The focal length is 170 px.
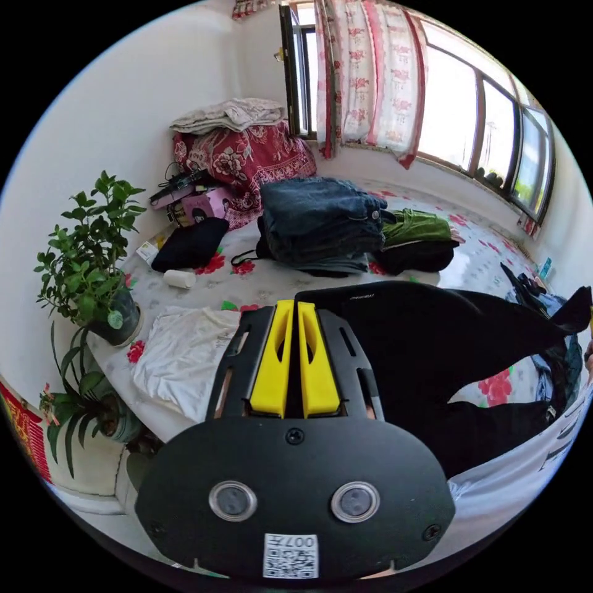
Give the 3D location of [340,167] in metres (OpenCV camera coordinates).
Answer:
(0.369, -1.197, 1.264)

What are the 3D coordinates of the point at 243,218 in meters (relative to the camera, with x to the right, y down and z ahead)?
(-0.284, -0.415, 0.797)

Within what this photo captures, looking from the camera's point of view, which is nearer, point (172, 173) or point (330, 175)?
point (172, 173)

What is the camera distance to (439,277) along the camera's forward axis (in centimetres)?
52.6

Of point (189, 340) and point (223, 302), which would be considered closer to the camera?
point (189, 340)

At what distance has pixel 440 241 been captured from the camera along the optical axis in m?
0.442

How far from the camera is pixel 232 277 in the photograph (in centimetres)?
53.5

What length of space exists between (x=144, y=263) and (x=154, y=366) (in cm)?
63.8

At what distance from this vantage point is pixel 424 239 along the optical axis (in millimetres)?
453

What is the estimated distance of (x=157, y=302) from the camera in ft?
1.571

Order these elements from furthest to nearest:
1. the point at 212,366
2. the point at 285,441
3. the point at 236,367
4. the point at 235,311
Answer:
the point at 235,311
the point at 212,366
the point at 236,367
the point at 285,441

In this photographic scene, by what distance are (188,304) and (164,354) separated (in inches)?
6.87

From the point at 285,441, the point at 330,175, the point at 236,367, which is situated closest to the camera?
the point at 285,441

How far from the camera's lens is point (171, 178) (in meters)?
0.650

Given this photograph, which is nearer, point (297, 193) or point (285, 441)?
point (285, 441)

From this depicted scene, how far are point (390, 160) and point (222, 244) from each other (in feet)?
4.903

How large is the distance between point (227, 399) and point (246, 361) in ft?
0.067

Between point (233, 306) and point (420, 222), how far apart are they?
2.155ft

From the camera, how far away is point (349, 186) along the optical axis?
0.409 meters

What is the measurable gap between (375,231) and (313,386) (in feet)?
1.629

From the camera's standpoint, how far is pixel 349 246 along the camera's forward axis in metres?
0.474

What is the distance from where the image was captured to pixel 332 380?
7.0cm

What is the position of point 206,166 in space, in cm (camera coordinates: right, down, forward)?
(-45.2, -65.2, 61.7)
